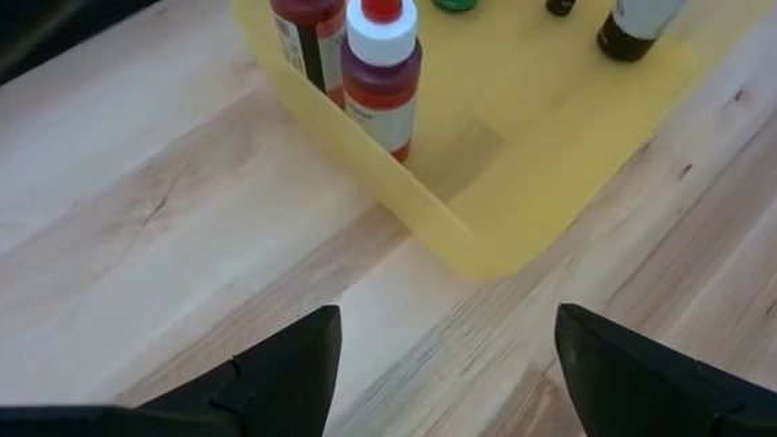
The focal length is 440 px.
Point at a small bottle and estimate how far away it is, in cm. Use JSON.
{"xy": [383, 47], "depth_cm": 16.2}
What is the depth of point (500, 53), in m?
0.29
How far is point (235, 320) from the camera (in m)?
0.22
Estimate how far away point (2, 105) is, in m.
0.25
